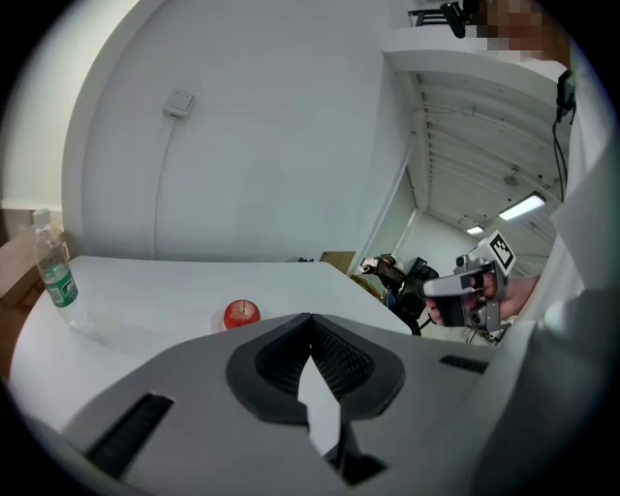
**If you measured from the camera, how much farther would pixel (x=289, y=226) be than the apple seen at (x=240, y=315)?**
52.0 cm.

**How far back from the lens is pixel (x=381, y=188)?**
136.5 cm.

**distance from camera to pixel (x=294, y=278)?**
58.8 cm.

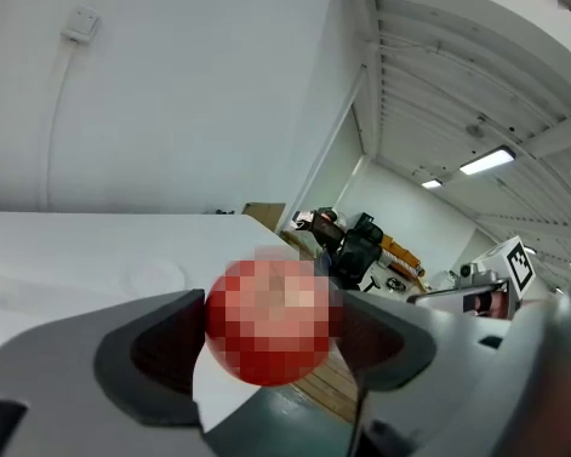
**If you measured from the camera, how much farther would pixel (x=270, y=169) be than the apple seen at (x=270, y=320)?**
113.2 cm.

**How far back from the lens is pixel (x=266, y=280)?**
8.6 cm.

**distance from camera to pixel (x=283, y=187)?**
152.5 cm.

